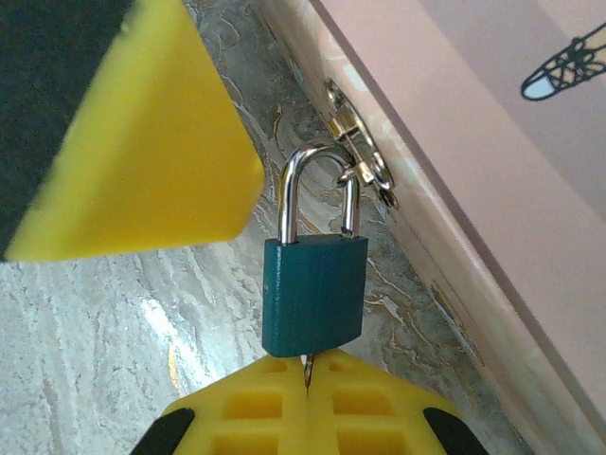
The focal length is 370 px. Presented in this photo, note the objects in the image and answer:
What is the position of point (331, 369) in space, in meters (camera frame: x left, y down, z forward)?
(-0.006, 0.031, 0.081)

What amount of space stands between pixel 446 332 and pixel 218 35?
0.154m

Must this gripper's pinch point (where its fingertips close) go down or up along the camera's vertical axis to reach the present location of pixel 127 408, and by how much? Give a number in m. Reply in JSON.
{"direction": "down", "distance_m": 0.036}

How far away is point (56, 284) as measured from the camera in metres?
0.160

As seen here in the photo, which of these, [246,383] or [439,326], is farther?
[439,326]

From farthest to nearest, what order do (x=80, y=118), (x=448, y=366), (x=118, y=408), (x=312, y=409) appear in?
(x=118, y=408)
(x=448, y=366)
(x=312, y=409)
(x=80, y=118)

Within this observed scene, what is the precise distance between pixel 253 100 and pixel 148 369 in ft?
0.384

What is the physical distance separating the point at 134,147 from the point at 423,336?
0.375ft

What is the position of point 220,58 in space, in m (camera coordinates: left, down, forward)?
(0.037, -0.074, 0.161)

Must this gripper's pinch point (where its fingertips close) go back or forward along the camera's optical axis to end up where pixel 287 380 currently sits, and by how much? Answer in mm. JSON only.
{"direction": "back", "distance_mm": 19}

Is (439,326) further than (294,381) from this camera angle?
Yes

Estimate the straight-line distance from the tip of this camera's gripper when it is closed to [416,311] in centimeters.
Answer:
5.3

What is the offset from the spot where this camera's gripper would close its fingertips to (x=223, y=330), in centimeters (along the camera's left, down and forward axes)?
(3.2, 0.4, 4.8)

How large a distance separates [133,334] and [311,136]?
0.107 m

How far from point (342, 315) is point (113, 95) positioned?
0.202ft

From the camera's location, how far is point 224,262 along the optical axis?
146mm

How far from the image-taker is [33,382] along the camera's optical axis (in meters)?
0.154

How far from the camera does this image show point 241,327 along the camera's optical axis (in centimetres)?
14.0

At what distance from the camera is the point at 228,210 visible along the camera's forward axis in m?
0.068

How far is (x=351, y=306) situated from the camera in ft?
0.277

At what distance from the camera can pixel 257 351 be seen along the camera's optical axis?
0.138m

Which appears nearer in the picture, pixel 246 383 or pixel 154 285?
pixel 246 383

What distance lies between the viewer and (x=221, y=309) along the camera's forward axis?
5.64 inches

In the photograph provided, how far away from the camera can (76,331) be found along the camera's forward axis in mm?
154

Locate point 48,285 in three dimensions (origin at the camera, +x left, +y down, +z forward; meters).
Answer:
(0.112, 0.025, 0.160)

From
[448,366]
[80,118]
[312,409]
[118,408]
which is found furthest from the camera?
[118,408]

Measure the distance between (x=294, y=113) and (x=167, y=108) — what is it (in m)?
0.111
